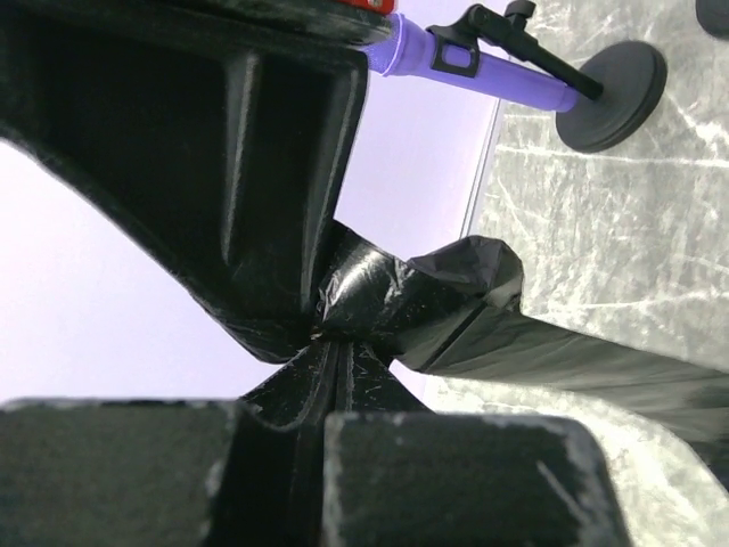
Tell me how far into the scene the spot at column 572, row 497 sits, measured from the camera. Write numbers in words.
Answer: Three centimetres.
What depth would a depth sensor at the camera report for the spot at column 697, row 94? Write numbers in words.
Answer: Thirty-nine centimetres.
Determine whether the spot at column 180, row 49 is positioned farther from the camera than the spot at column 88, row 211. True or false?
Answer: False.
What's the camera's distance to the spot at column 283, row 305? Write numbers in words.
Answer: Twelve centimetres.
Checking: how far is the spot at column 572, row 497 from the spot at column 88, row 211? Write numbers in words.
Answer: Fifty-two centimetres.
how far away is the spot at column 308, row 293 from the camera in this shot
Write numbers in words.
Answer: Twelve centimetres.
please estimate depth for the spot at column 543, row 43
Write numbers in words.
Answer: Fifty-eight centimetres.
